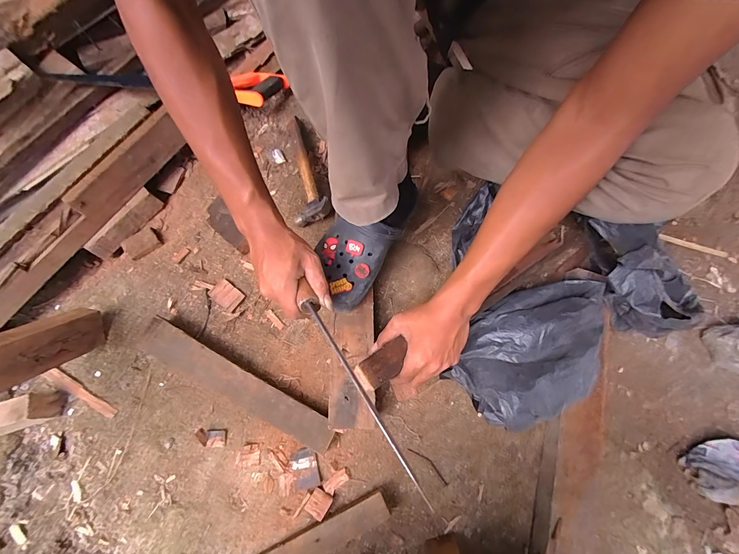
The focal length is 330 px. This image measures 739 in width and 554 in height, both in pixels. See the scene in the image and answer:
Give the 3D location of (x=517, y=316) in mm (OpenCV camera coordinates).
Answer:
(216, 57, 477)

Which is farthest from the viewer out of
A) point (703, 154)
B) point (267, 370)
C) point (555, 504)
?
point (267, 370)

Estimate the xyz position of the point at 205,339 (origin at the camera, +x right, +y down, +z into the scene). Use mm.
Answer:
(-275, 106, 548)

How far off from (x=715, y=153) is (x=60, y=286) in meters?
0.934

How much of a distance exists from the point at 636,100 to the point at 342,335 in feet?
1.340

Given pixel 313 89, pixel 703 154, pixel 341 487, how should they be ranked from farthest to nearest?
pixel 341 487 → pixel 703 154 → pixel 313 89

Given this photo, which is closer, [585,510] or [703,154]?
[703,154]

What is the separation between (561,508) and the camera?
0.417 meters

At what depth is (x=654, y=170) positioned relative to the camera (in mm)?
313

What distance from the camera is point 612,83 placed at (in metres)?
0.260

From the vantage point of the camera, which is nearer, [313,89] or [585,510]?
[313,89]

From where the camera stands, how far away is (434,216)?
0.639m

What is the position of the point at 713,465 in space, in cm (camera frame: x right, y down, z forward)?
(47.7, 26.2, 45.3)

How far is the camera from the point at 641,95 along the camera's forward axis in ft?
0.820

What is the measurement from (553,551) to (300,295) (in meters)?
0.444

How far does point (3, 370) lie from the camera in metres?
0.416

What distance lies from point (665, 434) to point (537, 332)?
0.841 ft

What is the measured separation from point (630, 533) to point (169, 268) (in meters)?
0.821

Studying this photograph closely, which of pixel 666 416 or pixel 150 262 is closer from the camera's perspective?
pixel 666 416

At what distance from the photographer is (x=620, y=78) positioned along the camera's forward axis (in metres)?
0.254

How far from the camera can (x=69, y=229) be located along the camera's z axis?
0.565 m

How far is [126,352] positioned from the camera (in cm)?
55.1

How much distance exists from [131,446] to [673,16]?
2.537 feet
